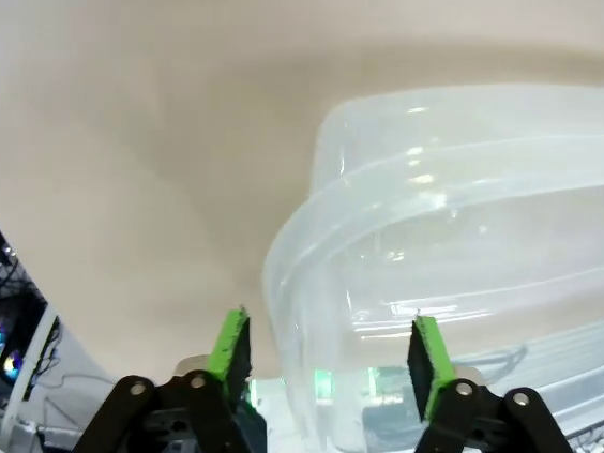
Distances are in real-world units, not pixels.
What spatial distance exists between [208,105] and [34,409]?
3.323 meters

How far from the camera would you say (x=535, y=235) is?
214mm

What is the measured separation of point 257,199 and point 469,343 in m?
0.206

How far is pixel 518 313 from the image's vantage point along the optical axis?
0.862 ft

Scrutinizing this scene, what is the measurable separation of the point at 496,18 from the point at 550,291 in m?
0.209

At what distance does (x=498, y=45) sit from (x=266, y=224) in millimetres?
144

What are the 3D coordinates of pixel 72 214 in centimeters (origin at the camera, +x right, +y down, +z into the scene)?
(-13.1, -0.7, 19.5)

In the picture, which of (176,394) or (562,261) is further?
(562,261)

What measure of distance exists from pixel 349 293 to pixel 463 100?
0.134m

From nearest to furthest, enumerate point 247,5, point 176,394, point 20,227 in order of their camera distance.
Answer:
1. point 176,394
2. point 247,5
3. point 20,227

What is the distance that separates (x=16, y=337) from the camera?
1354 millimetres

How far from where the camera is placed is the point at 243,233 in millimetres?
207

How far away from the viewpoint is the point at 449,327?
26.5 centimetres

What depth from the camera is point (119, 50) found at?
0.142 meters

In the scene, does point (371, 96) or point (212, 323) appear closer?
point (371, 96)

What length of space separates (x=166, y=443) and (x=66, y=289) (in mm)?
182

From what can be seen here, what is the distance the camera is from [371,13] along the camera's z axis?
0.452 feet

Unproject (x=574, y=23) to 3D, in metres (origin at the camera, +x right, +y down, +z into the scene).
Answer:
(0.127, -0.097, 0.132)

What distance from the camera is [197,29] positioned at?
14.0cm

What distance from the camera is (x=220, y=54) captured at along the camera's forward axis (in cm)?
14.7

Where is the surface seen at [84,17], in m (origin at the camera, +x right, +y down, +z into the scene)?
(-0.093, -0.089, 0.130)

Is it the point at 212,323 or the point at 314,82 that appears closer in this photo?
the point at 314,82

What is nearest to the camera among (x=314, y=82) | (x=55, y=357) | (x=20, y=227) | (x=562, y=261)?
(x=314, y=82)
